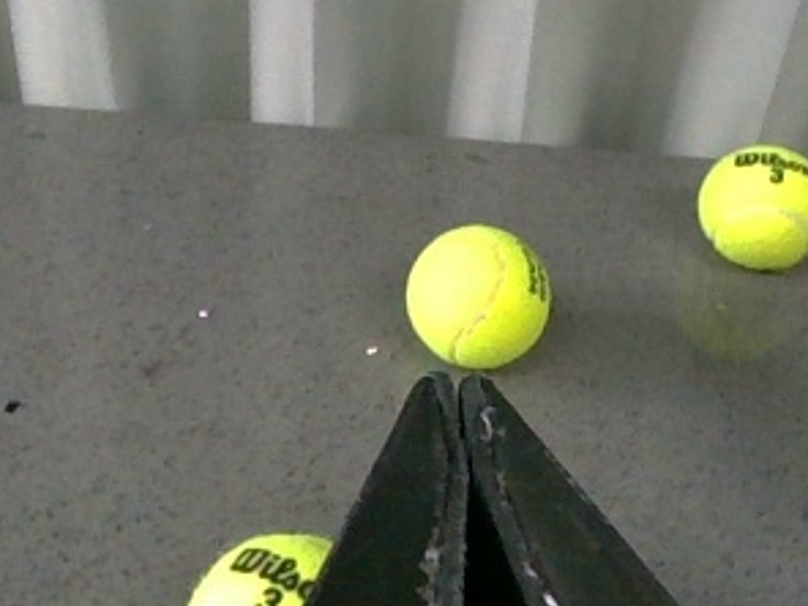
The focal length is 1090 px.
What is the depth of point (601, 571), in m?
0.07
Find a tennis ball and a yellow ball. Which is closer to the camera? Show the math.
Tennis ball: at (476, 285), depth ≈ 49.3 cm
Yellow ball: at (765, 203), depth ≈ 57.8 cm
Comparison: 49.3 < 57.8
Answer: tennis ball
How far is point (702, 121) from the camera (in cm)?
70.6
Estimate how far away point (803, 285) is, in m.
0.60
